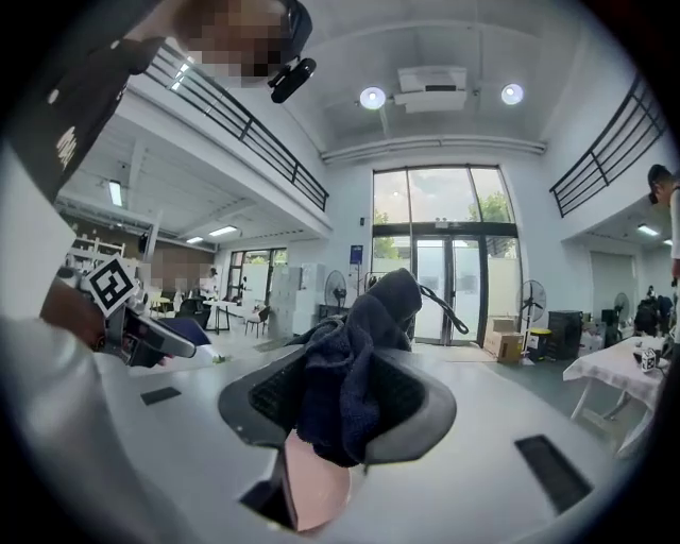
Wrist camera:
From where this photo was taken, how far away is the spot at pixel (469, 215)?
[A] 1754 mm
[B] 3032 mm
B
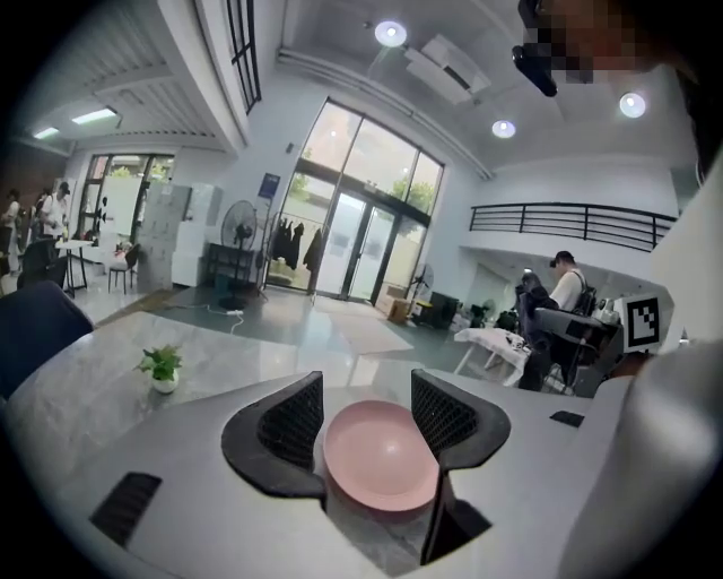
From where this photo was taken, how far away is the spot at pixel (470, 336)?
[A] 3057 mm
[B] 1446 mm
B
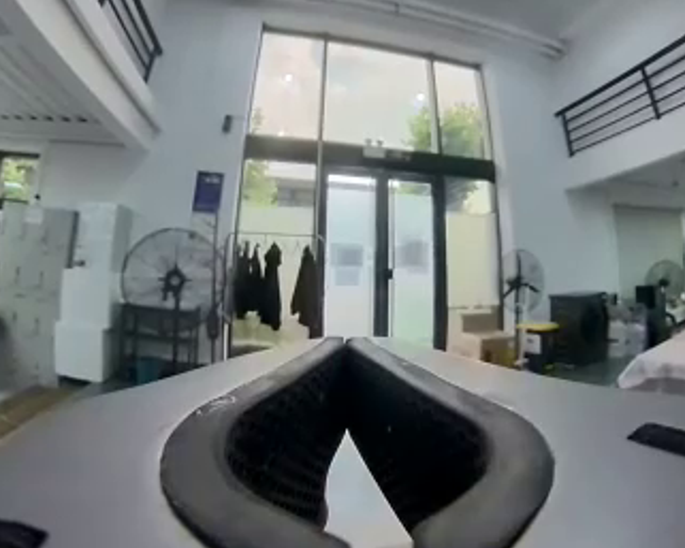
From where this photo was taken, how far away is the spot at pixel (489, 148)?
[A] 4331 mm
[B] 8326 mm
A
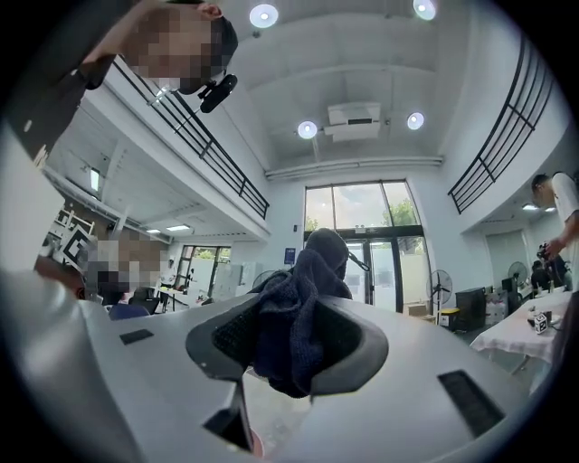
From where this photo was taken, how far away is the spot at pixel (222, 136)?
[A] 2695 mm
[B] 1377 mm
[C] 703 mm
A
